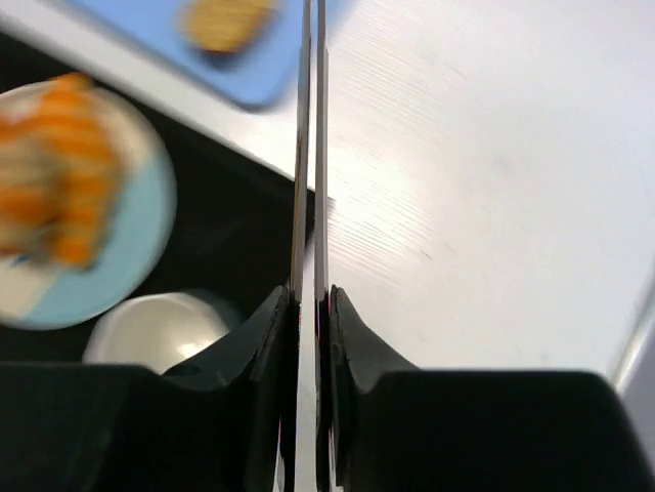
estimated 3D distance, pixel column 184, row 255 to pixel column 596, row 227	0.374 m
range to pixel column 465, row 357	0.359 m
d(pixel column 52, row 200, pixel column 465, row 357)	0.360 m
